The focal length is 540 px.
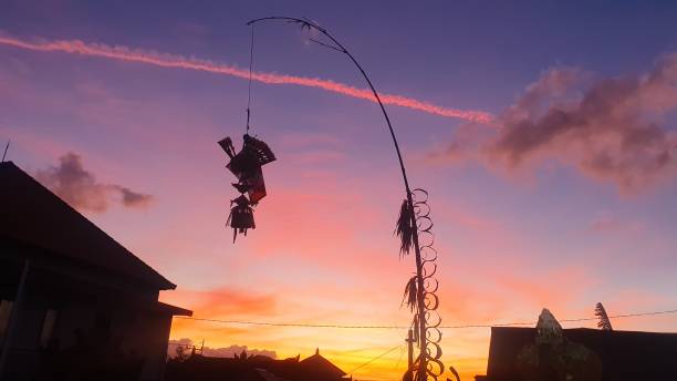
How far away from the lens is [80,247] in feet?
59.2

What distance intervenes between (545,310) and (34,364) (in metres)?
13.0

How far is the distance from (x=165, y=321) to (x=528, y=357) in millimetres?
13759

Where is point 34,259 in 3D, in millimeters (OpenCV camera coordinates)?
(-8683, 1977, 15578)

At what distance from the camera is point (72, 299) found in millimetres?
16781

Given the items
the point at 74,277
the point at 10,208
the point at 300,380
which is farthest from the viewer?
the point at 300,380

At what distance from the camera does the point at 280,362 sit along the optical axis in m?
53.6

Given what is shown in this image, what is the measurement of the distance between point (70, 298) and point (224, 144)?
293 inches

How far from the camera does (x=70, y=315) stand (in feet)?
55.0

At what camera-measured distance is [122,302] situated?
1631cm

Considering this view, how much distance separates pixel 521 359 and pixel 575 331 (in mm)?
7632

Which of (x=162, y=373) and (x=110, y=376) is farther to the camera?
(x=162, y=373)

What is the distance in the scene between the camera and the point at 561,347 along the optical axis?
11.5 metres

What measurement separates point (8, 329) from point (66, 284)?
287 centimetres

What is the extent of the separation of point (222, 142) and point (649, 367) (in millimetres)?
15721

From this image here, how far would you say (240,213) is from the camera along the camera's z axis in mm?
13102

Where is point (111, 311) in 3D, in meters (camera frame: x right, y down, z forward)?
(-7.47, 3.98, 17.91)

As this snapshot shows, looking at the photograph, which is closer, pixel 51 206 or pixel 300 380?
pixel 51 206

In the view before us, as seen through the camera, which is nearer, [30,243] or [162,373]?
[30,243]

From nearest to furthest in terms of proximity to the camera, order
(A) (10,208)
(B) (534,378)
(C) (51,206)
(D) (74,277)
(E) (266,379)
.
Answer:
(B) (534,378) → (D) (74,277) → (A) (10,208) → (C) (51,206) → (E) (266,379)

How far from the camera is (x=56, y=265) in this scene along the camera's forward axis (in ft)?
53.9

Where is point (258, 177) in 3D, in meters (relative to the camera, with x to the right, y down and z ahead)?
(-1.98, -0.31, 13.44)

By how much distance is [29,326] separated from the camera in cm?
1538
